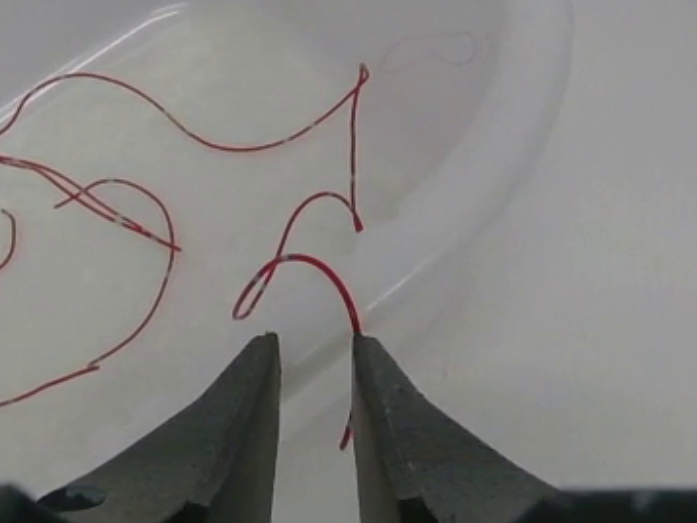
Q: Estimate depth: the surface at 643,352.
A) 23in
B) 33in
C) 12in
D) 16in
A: C
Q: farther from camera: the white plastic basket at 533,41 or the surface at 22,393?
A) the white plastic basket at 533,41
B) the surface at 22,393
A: B
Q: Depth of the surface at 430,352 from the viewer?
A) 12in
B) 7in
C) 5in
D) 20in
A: A
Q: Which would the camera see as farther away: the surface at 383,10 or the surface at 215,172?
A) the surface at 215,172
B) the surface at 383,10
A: A
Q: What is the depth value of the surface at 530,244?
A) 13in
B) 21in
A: A
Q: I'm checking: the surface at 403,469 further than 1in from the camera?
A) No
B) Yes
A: B
